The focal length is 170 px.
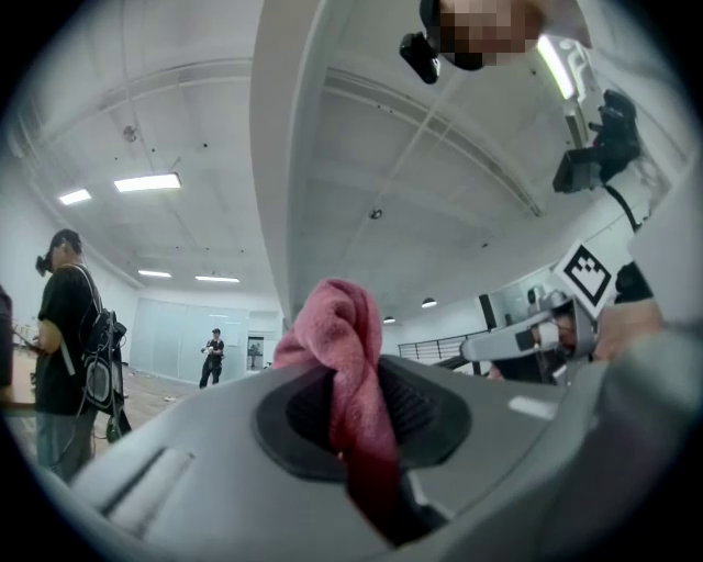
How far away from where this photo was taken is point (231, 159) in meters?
1.810

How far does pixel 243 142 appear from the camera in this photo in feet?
5.357

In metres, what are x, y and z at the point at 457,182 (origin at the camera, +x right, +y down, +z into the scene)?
(1.883, -1.579, 2.437)

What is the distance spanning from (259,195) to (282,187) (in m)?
0.184

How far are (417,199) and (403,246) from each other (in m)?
1.688

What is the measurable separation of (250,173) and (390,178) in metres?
2.202

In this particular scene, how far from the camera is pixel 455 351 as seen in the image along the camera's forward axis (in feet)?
17.263

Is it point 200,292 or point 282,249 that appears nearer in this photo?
point 282,249

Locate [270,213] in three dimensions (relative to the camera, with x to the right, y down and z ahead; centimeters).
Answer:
(-61.4, -43.4, 113.1)

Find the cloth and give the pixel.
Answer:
(337, 324)

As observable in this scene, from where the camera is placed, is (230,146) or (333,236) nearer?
(230,146)

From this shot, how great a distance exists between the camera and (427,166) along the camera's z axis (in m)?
2.191

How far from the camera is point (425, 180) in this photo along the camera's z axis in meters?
2.450

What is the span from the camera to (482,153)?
177.3 centimetres

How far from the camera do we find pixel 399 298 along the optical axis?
8110 millimetres

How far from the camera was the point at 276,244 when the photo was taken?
4.857ft

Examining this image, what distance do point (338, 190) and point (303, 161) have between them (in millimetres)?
789

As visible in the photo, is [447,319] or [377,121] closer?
[377,121]
